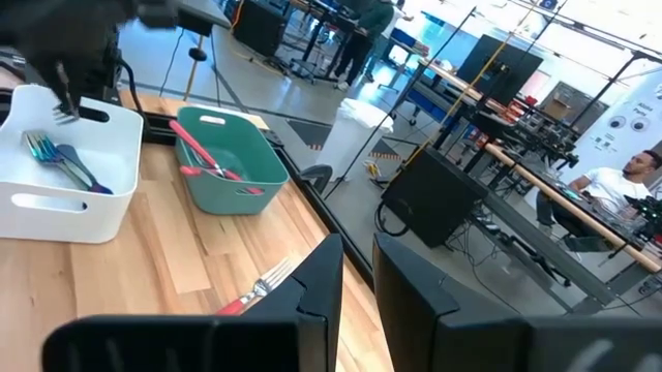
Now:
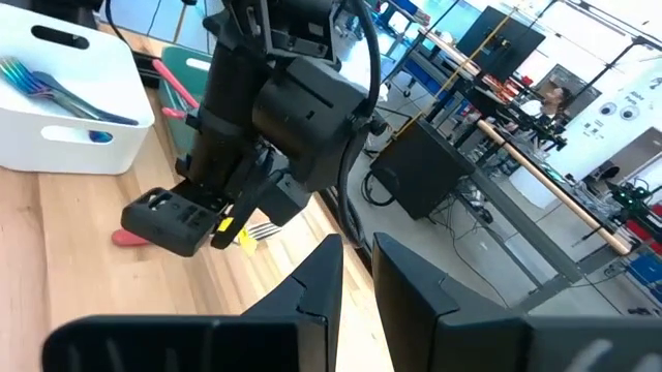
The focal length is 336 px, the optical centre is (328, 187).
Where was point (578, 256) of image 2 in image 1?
[607, 276]
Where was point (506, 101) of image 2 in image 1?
[512, 122]
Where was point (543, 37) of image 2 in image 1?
[541, 60]
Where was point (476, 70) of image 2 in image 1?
[479, 95]
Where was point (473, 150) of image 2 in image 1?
[483, 173]
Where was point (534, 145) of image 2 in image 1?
[545, 164]
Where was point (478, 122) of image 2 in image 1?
[486, 145]
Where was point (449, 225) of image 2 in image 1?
[467, 251]
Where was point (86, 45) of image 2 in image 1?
[106, 119]
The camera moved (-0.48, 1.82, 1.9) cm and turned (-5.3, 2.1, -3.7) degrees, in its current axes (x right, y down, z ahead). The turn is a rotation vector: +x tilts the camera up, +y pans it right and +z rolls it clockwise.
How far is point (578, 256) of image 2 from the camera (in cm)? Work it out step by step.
Match in image 1: (607, 276)
Lens distortion: small
With the camera's turn undone = (607, 276) rotated by (5.3, -2.1, 3.7) degrees = (576, 258)
Shift in x = 576 - 578 = -2 px, too small to triangulate
Estimated depth ≈ 228.5 cm
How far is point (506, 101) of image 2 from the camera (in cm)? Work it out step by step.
Match in image 1: (512, 122)
Lens distortion: small
With the camera's turn undone = (512, 122) rotated by (5.3, -2.1, 3.7) degrees = (505, 102)
Shift in x = 505 - 506 = -1 px, too small to triangulate
Estimated depth ≈ 282.1 cm
